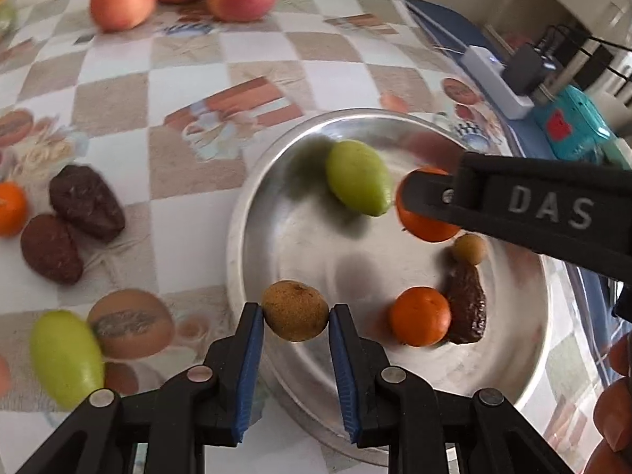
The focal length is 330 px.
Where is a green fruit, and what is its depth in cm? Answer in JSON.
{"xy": [359, 176], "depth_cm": 19.5}
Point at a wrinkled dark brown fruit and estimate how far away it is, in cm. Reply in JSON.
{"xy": [84, 200], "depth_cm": 15.9}
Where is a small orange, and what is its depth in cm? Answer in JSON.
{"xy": [420, 316], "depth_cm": 16.7}
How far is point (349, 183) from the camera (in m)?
0.197
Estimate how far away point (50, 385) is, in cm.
11.0
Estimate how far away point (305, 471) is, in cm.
14.2
